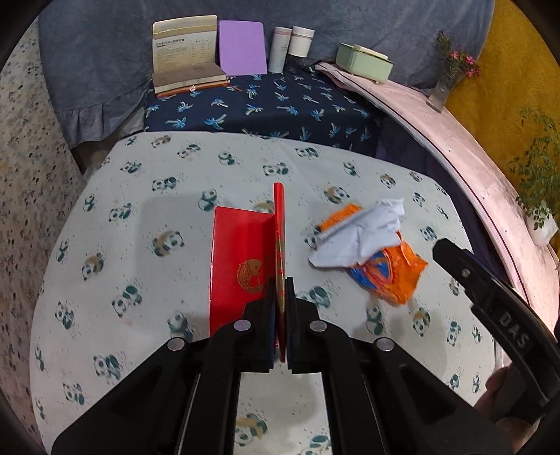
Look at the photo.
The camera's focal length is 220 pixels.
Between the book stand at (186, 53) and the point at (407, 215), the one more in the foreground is the point at (407, 215).
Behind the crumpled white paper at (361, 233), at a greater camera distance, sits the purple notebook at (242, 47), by 0.32 m.
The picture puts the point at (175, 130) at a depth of 0.36 m.
